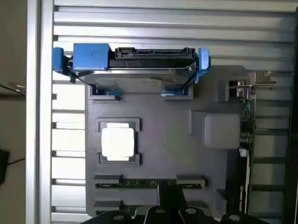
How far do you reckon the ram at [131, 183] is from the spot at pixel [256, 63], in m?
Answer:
0.236 metres
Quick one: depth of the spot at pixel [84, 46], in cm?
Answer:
18.8 centimetres
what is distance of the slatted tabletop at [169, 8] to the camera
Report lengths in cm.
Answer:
35.0 centimetres
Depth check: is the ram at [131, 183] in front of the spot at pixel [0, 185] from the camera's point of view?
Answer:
yes
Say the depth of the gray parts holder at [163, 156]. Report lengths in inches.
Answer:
13.4 inches
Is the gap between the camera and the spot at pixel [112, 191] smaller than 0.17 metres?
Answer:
no
